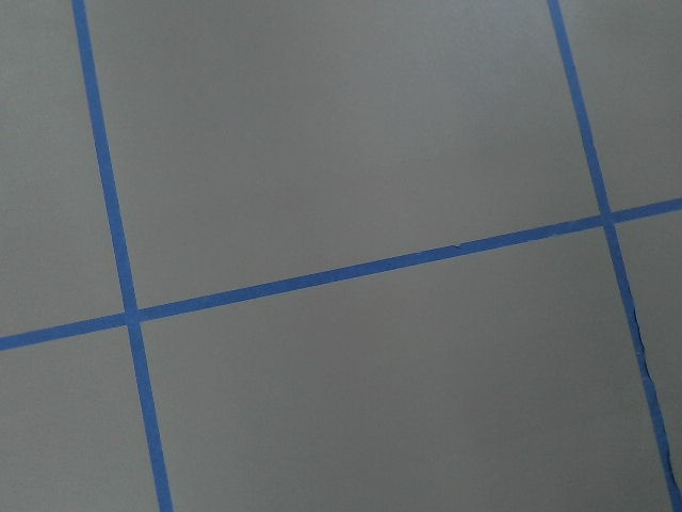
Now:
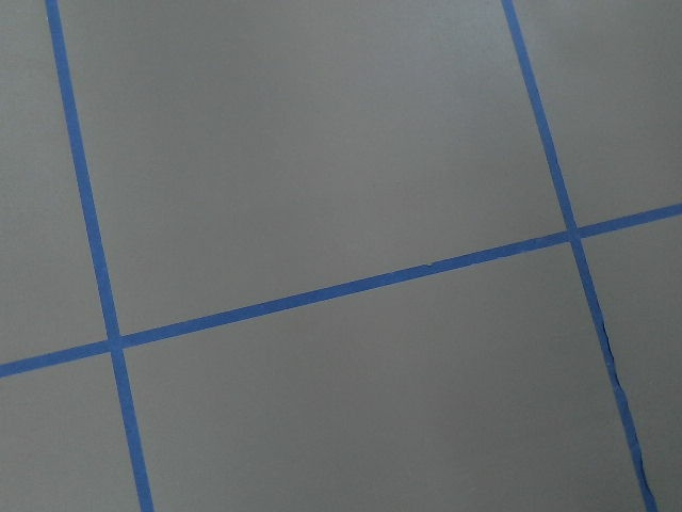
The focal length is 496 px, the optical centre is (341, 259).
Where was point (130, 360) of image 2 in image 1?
[147, 334]
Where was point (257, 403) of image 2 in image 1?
[277, 382]
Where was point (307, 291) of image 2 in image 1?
[331, 269]
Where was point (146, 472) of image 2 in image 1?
[161, 449]
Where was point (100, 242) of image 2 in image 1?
[118, 212]
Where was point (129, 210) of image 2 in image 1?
[149, 179]
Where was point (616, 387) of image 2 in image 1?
[645, 377]
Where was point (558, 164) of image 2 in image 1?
[594, 146]
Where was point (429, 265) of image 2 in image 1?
[458, 246]
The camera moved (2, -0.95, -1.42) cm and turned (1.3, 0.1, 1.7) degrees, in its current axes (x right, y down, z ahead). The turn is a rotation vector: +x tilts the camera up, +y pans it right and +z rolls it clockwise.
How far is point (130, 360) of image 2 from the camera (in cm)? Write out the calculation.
In image 1: (147, 334)
Lens distortion: small
With the camera's turn undone = (147, 334) rotated by (-1.3, -0.1, -1.7) degrees = (148, 351)
Parallax in x = 148 − 130 = 18 px
Pixels from centre = 148 − 341 = -193 px
Depth = (focal length × move right − pixels from centre × move ahead) / parallax = (496 × 2 − (-193) × (-1.42)) / 18 = (992 − 274.06) / 18 = 717.94 / 18 = 39.9 cm
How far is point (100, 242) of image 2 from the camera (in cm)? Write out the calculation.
In image 1: (118, 212)
Lens distortion: small
With the camera's turn undone = (118, 212) rotated by (-1.3, -0.1, -1.7) degrees = (116, 230)
Parallax in x = 116 − 100 = 16 px
Pixels from centre = 116 − 341 = -225 px
Depth = (focal length × move right − pixels from centre × move ahead) / parallax = (496 × 2 − (-225) × (-1.42)) / 16 = (992 − 319.5) / 16 = 672.5 / 16 = 42.0 cm
